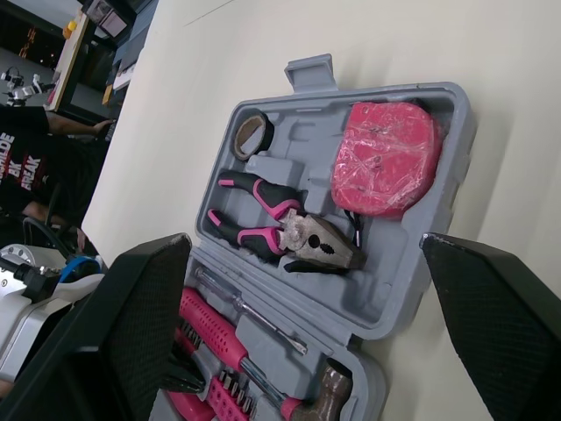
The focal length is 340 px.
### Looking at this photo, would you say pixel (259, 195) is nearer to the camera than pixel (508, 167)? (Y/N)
N

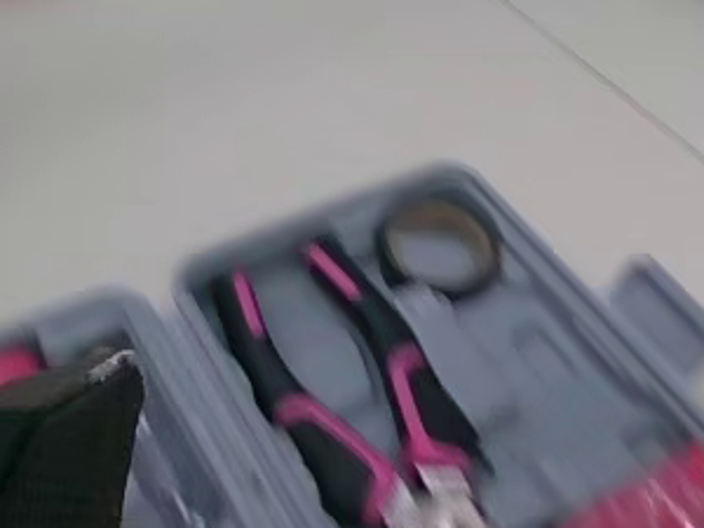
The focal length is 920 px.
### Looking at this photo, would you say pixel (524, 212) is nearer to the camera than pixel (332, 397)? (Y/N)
N

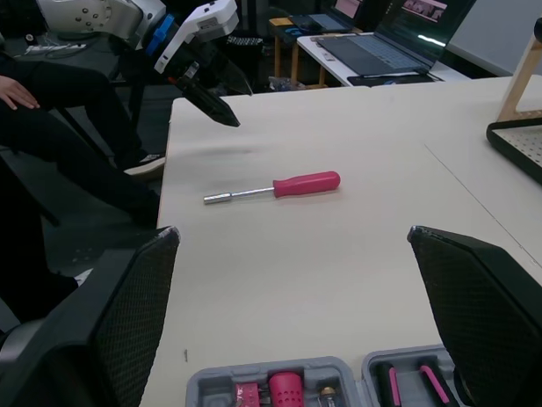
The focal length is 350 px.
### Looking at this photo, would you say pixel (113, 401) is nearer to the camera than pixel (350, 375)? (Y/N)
Y

